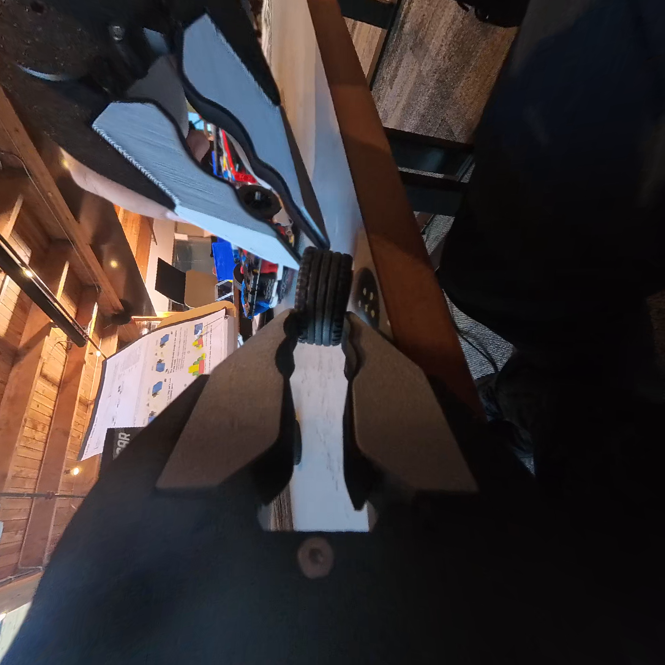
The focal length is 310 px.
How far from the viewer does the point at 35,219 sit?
4.389 m

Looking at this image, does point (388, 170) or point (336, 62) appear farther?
point (336, 62)

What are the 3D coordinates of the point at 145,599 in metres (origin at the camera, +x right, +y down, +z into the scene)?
(-0.028, 0.039, 0.042)

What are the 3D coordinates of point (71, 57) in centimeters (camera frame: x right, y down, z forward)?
(-9.6, -10.1, 11.3)

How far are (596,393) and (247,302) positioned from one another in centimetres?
32.1

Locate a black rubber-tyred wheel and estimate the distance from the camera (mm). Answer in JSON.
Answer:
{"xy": [324, 291], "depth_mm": 127}

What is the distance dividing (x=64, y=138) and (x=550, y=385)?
37.6cm

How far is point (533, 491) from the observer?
6.4cm

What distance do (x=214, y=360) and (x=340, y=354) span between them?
1.894ft

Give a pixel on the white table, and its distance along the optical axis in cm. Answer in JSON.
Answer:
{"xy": [322, 413], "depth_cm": 21.9}

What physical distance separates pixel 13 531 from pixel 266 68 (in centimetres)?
616.0

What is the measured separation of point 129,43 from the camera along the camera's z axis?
0.121 metres

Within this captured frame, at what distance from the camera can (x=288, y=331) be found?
0.117 metres

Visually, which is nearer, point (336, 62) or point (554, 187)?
point (554, 187)

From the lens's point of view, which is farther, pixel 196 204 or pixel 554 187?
pixel 554 187

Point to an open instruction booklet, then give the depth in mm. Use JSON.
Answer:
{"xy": [160, 374], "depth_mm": 711}

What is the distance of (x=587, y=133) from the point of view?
14.7 cm

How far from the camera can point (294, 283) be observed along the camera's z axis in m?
0.316

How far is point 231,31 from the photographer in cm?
12.7

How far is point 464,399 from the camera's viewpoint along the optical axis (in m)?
0.119
